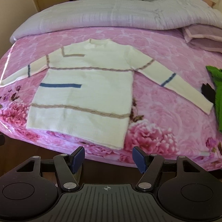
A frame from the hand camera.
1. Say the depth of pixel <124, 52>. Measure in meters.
0.674 meters
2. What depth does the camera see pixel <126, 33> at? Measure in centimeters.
78.0 centimeters
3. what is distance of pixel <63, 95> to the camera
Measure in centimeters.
52.0 centimeters
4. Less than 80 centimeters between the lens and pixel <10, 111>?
yes
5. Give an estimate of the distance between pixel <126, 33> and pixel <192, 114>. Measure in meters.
0.685 meters
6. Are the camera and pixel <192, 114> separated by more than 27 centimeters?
yes
